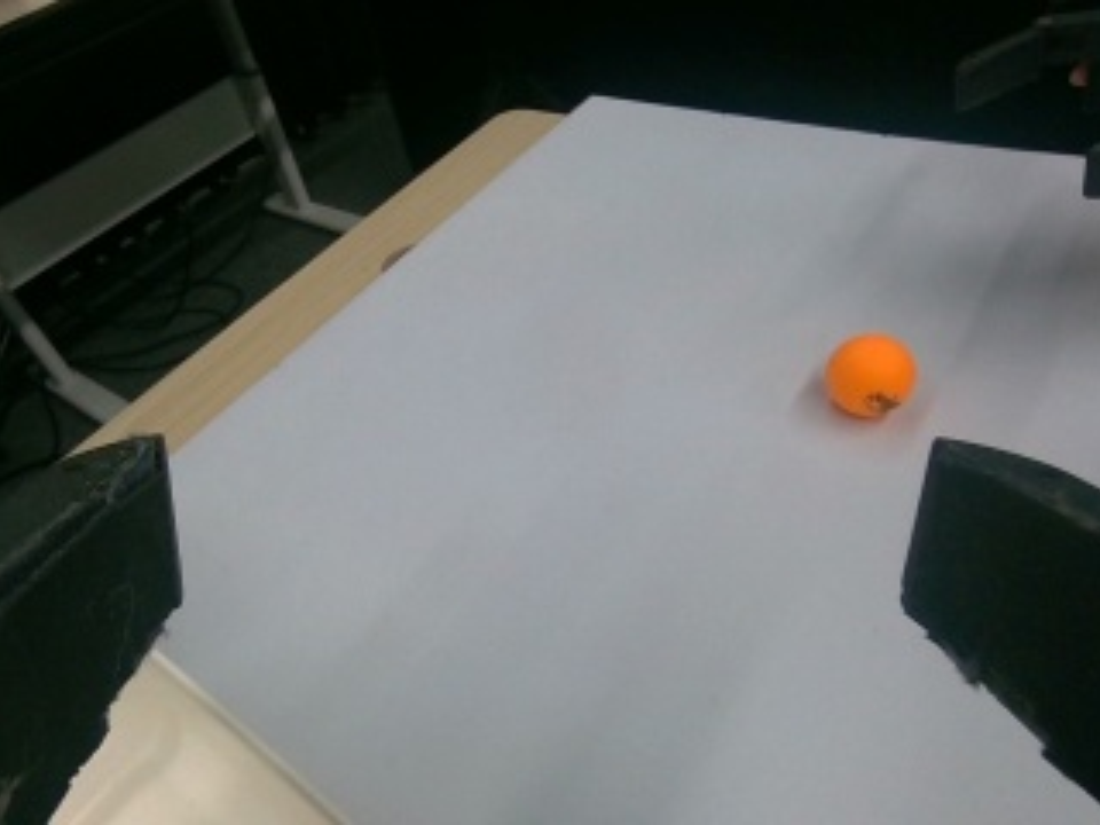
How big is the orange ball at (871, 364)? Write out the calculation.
Physical size: about 4.0 cm
Edges: (871, 335), (871, 417)
Size in the image = 417 - 335 = 82 px
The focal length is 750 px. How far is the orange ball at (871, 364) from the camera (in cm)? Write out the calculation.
Distance from the camera = focal length * physical size / size in the image = 750 * 4.0 / 82 = 36.6 cm
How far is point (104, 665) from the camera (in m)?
0.073
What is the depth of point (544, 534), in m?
0.368
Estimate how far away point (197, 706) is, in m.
0.337
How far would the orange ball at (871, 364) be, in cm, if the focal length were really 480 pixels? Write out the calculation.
Distance from the camera = focal length * physical size / size in the image = 480 * 4.0 / 82 = 23.4 cm
